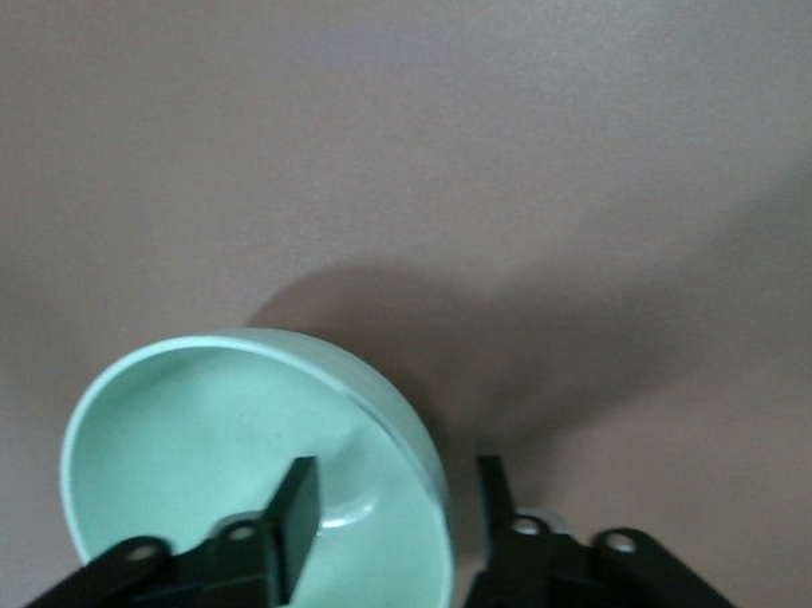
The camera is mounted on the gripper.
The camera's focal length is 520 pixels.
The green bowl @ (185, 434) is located 8 centimetres from the end effector's fingertips.
